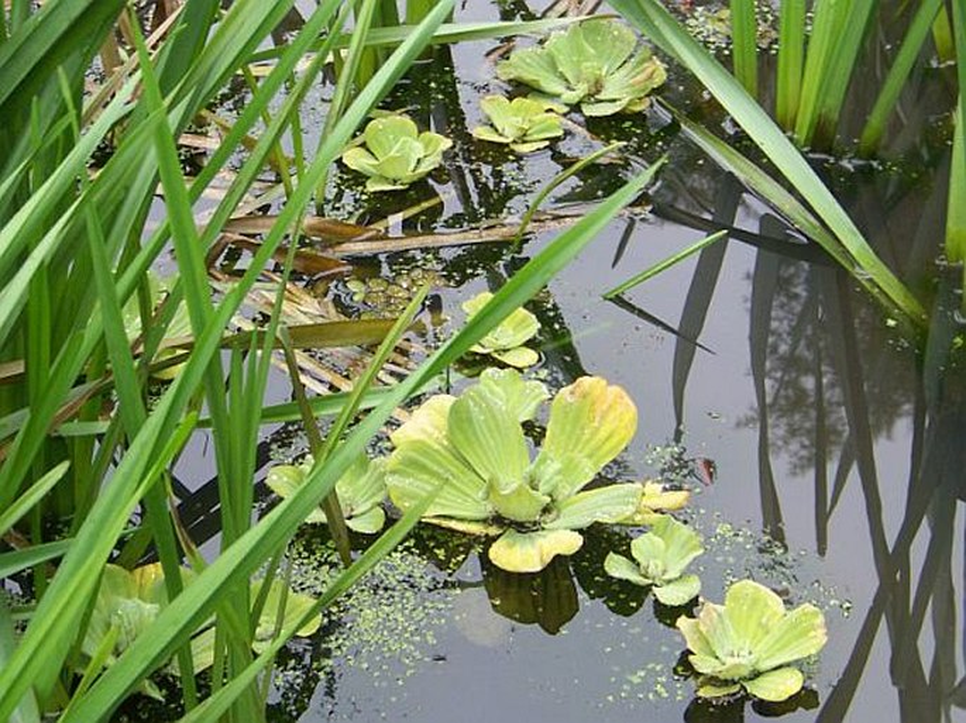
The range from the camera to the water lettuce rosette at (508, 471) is five feet.
